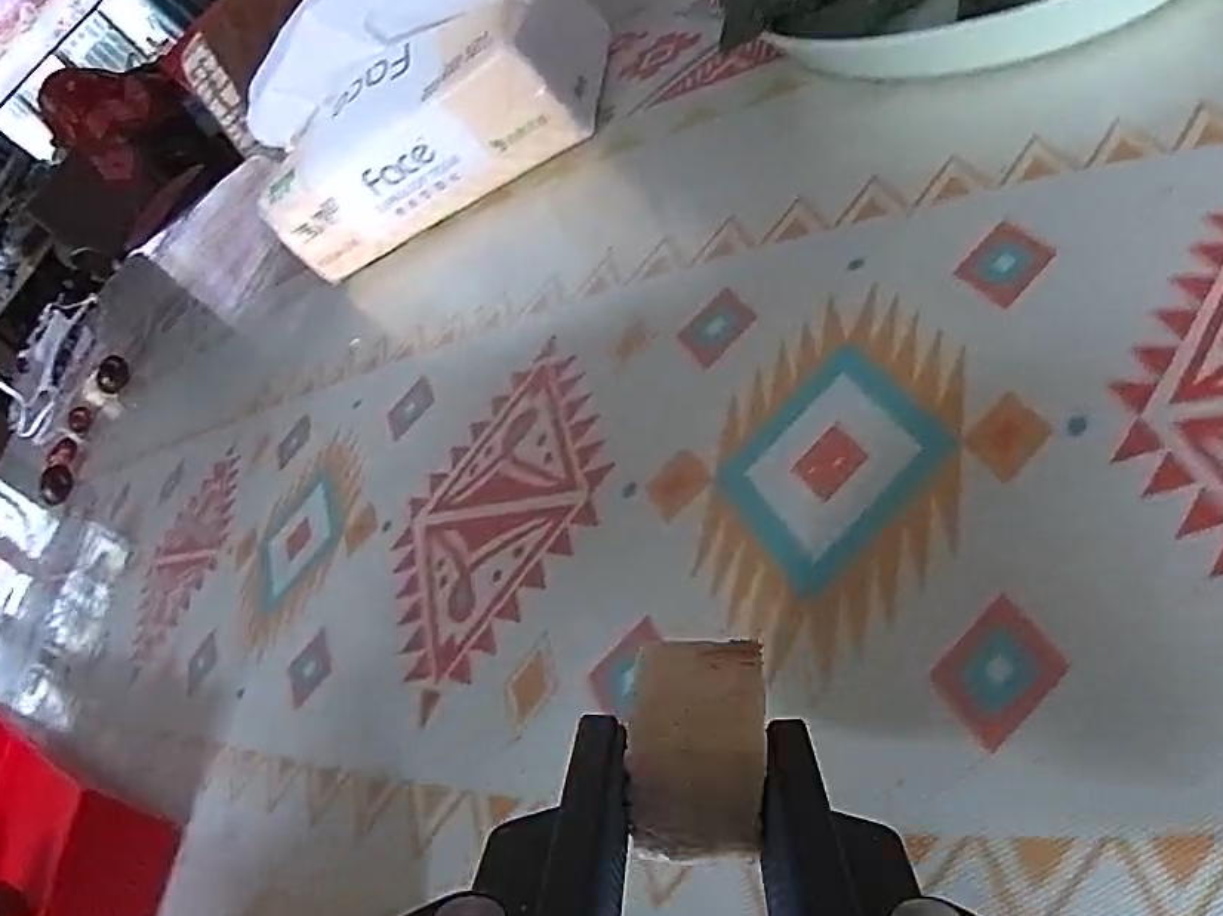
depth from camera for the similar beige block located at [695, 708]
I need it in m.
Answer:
0.113 metres.
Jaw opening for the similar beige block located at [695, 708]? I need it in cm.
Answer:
1.7 centimetres.
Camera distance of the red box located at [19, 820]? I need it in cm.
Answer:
30.9 centimetres.
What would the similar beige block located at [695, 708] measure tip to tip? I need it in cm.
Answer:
2.9 centimetres.
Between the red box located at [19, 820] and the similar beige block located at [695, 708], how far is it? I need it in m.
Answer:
0.372 metres.
